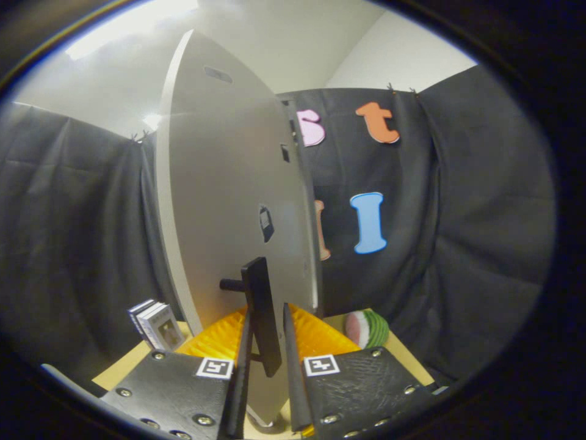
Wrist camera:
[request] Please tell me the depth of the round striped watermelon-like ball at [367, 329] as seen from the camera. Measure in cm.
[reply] 57.7 centimeters
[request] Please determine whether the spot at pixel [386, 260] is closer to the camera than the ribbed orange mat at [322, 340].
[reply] no
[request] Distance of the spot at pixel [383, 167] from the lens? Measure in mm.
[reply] 862 millimeters
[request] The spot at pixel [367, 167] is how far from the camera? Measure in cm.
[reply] 87.1 centimeters
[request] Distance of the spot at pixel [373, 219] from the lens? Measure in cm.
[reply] 88.6 centimeters
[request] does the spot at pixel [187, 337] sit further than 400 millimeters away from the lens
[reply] yes
